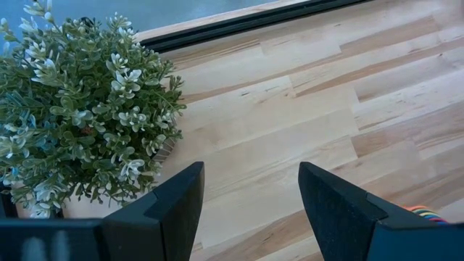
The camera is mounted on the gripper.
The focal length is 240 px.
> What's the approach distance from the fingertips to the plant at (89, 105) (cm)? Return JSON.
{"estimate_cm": 6.5}
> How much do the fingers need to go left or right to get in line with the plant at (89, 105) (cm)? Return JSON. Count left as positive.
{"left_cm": 11.2}
